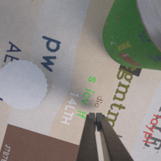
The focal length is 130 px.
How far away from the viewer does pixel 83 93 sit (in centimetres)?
15.9

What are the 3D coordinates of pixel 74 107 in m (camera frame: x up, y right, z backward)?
(-0.034, -0.007, -0.162)

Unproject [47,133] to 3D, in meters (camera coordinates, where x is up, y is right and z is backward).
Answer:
(-0.069, -0.042, -0.170)

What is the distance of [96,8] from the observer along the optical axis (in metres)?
0.143

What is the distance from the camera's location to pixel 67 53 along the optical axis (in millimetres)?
153

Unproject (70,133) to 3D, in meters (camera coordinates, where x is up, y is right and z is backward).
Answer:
(-0.070, -0.012, -0.168)

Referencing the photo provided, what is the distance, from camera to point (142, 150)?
0.165m

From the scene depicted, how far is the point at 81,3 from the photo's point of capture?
0.470 ft

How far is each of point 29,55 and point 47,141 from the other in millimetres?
113

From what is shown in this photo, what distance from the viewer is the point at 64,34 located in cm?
15.0

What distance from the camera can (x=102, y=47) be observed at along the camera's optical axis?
14.9 cm

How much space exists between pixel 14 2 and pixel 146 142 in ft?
0.785

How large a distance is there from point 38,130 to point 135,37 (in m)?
0.164

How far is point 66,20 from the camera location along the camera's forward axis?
0.147m

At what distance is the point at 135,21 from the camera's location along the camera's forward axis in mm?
50
